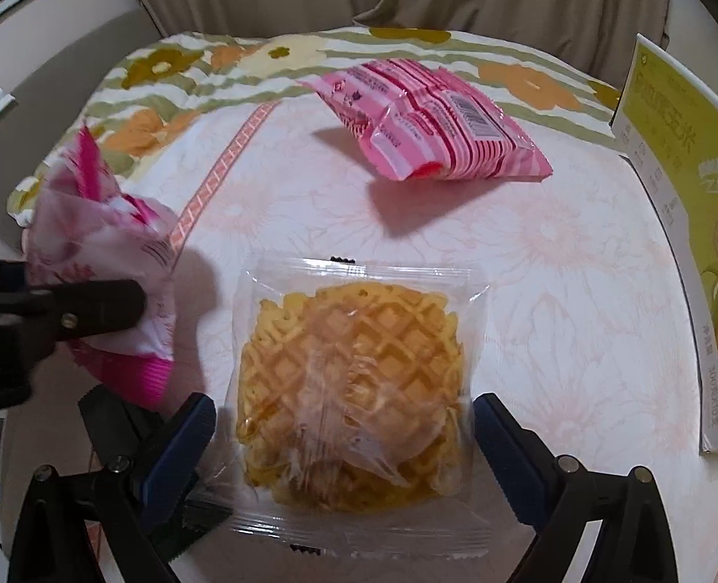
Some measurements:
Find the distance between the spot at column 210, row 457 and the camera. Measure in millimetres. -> Roughly 103mm
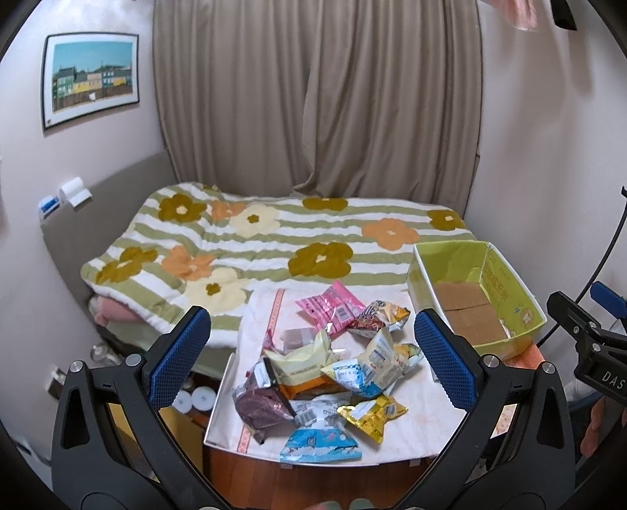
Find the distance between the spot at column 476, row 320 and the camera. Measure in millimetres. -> Roughly 476mm
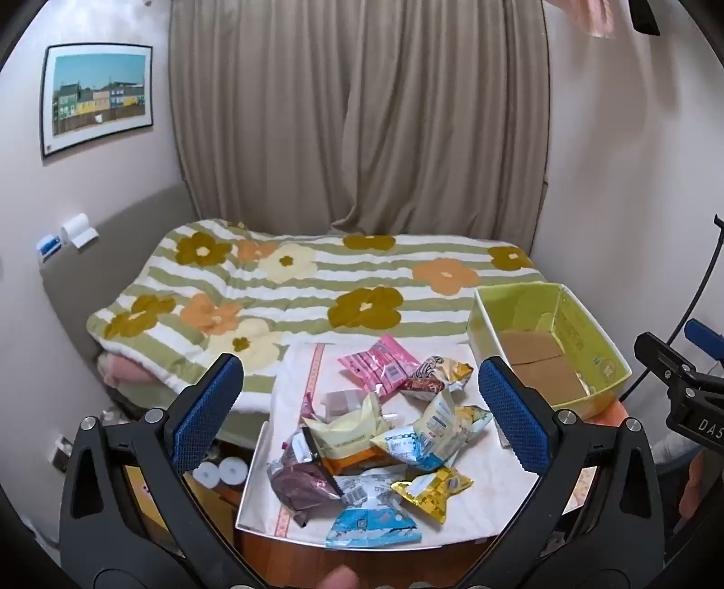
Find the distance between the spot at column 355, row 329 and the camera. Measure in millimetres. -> Roughly 904mm
